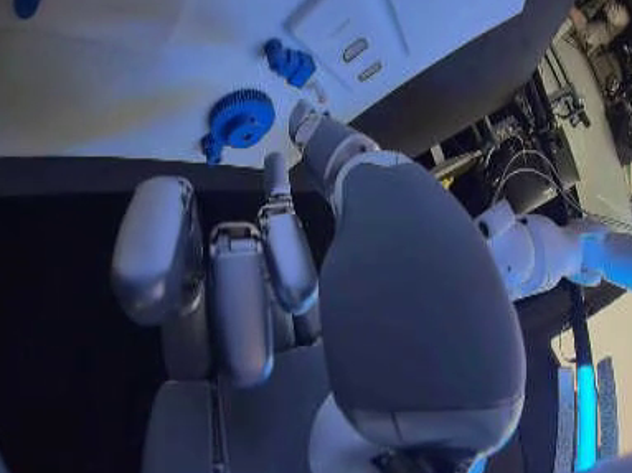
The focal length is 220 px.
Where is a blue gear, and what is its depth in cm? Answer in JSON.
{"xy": [241, 119], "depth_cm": 17.5}
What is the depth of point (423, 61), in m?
0.222
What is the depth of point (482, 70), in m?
0.283
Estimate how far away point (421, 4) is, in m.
0.142
